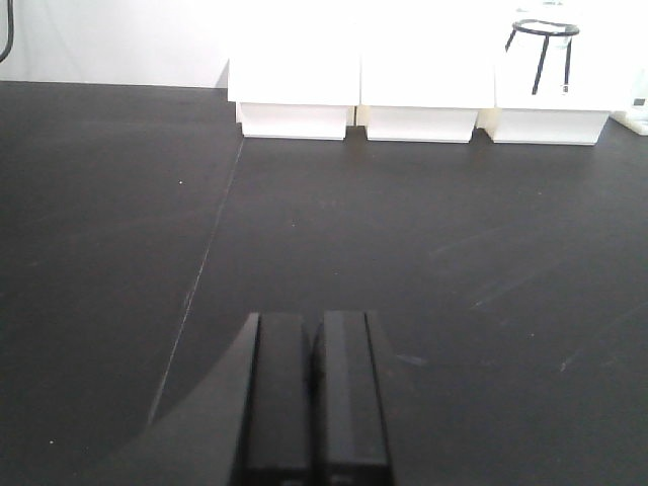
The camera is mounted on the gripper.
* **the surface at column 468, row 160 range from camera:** 60 cm.
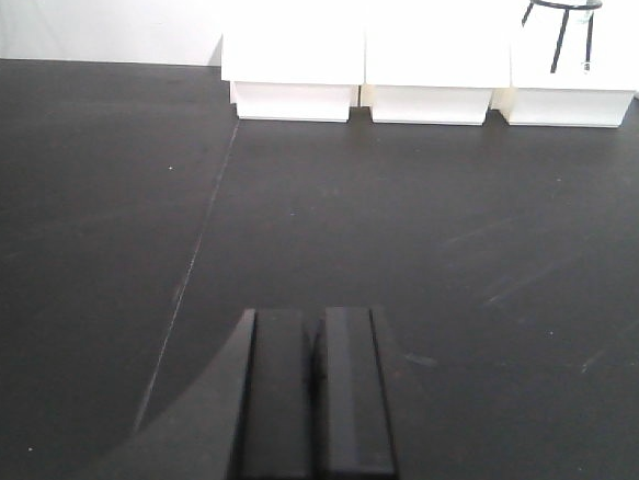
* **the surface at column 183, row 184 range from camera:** 49 cm.
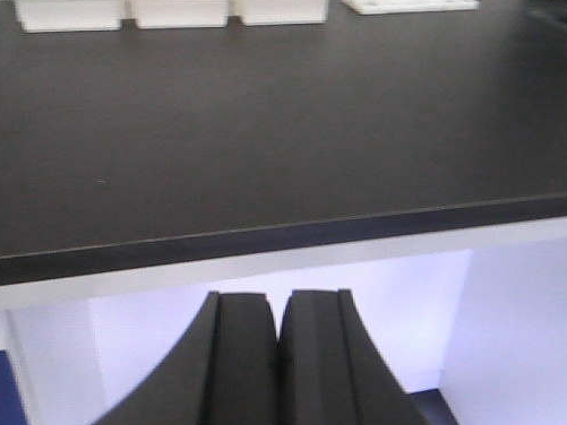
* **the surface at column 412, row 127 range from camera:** 56 cm.
